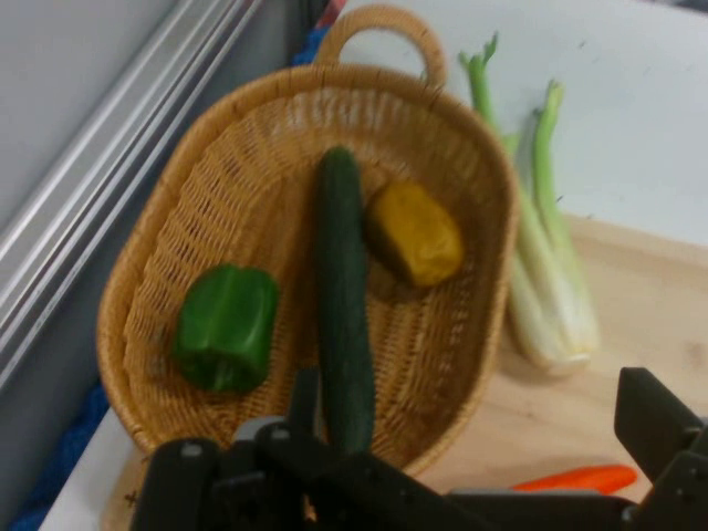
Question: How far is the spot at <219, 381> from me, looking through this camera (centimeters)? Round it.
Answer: Roughly 45 cm.

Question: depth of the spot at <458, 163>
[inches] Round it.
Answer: Roughly 22 in.

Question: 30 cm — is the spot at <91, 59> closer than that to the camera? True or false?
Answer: False.

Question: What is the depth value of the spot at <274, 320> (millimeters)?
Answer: Roughly 516 mm.

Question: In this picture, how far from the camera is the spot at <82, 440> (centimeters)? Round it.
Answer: Roughly 67 cm.

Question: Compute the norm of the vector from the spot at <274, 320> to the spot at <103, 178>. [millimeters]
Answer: Roughly 257 mm.

